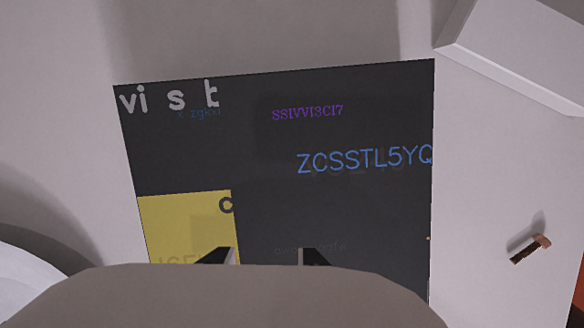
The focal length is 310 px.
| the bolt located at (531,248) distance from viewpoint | 0.204 meters |
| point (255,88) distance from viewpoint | 0.142 meters |
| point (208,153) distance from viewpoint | 0.149 meters |
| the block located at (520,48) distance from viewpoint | 0.158 meters |
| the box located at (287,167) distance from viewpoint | 0.151 meters |
